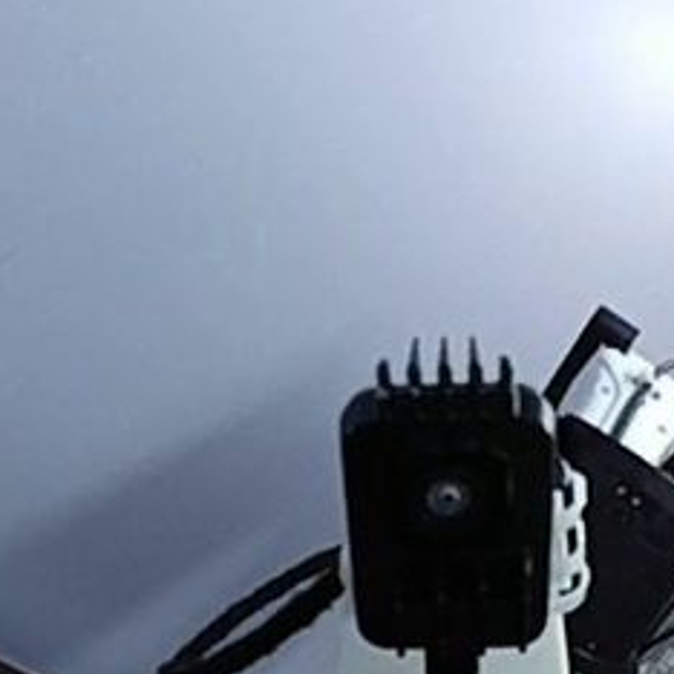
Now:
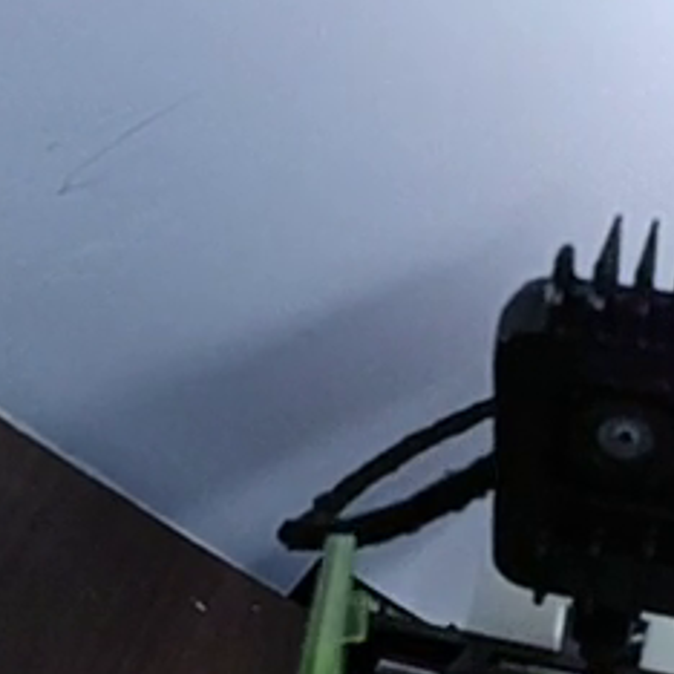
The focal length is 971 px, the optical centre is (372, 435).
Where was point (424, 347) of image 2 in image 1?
[256, 478]
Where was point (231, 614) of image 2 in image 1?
out of view
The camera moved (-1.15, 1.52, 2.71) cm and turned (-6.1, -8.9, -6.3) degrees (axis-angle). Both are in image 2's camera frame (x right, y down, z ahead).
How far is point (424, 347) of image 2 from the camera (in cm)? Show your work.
In image 1: (256, 478)
Lens distortion: small
Without the rotation = (256, 478) rotated by (6.1, 8.9, 6.3) degrees = (409, 370)
Shift in y = 370 − 347 = 23 px
Pixels from centre = 370 − 435 = -65 px
Depth = (focal length × move down − pixels from centre × move ahead) ÷ shift = (971 × 1.52 − (-65) × 2.71) ÷ 23 = (1475.92 − (-176.15)) ÷ 23 = 1652.07 ÷ 23 = 71.8 cm
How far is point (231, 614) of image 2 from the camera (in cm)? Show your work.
In image 1: out of view, so can't triangulate
Depth by eye ≈ 65.9 cm
